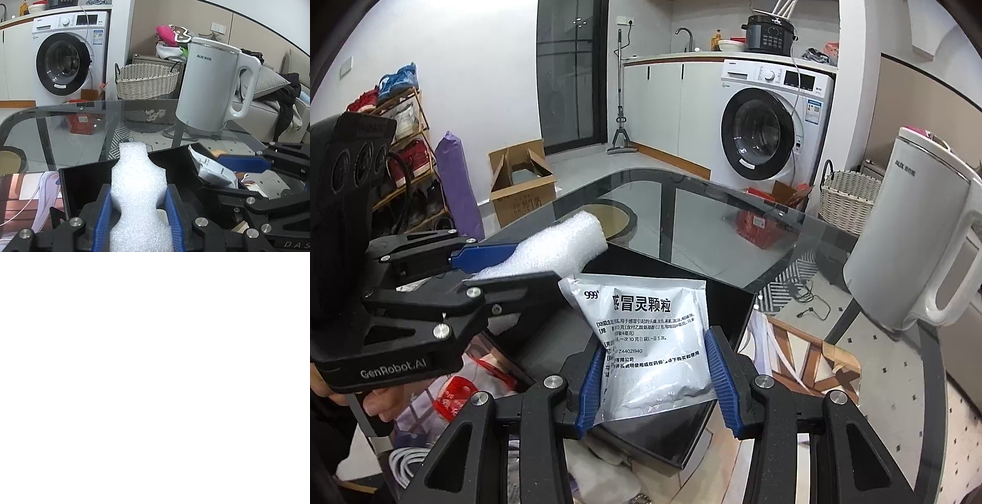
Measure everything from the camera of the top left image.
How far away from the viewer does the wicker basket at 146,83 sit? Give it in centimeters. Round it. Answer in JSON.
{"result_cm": 101}
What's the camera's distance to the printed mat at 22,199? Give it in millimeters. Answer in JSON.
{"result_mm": 168}
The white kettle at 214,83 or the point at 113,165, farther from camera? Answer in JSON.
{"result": "white kettle at 214,83"}
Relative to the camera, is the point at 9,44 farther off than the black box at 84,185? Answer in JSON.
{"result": true}
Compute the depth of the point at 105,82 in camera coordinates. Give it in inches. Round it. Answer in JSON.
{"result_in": 50}
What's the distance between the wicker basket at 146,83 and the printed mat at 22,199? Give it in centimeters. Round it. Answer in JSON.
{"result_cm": 92}
